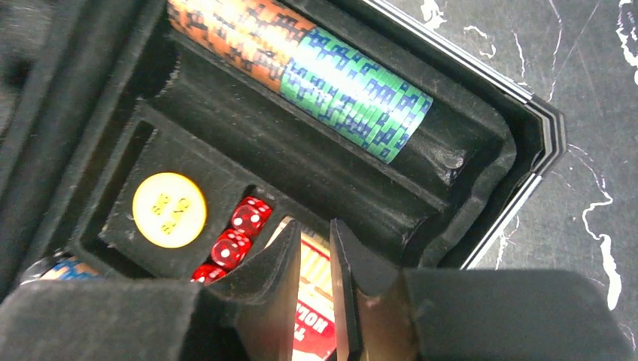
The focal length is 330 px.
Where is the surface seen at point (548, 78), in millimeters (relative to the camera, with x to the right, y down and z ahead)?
(129, -59, 181)

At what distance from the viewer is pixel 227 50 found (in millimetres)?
162

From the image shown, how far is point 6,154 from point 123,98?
0.192 feet

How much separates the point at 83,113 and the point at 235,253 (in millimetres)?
110

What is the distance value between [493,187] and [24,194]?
0.24 meters

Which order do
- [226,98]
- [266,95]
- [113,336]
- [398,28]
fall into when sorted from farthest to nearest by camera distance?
1. [226,98]
2. [266,95]
3. [398,28]
4. [113,336]

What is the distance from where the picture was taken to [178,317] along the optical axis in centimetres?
4.0

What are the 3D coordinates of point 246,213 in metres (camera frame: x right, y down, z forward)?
(-0.042, 0.017, 0.189)

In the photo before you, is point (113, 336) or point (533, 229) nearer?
point (113, 336)

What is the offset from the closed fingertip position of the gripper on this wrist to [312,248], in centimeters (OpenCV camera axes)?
(-0.2, 1.8, 3.5)

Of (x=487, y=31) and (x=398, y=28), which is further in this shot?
(x=487, y=31)

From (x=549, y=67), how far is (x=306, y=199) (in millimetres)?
156

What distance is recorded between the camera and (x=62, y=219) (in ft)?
0.62

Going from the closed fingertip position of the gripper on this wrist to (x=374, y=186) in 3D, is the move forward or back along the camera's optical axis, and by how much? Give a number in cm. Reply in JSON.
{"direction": "forward", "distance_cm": 4.2}

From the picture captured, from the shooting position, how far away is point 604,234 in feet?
0.62

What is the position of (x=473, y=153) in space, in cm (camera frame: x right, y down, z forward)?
(8.8, -1.7, 18.5)

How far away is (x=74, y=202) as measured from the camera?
0.19 m

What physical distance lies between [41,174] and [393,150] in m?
0.18

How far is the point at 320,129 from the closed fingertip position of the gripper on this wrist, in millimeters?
55

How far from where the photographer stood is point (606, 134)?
182 millimetres

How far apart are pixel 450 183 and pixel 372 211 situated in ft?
0.15

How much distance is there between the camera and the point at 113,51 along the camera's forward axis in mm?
164

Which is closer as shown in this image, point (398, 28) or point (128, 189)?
point (398, 28)

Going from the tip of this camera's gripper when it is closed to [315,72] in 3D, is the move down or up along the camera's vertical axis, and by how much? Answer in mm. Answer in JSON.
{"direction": "up", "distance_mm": 71}

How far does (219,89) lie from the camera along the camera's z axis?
0.638 feet

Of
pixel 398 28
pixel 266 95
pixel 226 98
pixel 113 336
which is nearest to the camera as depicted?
pixel 113 336

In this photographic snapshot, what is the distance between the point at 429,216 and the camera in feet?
0.61
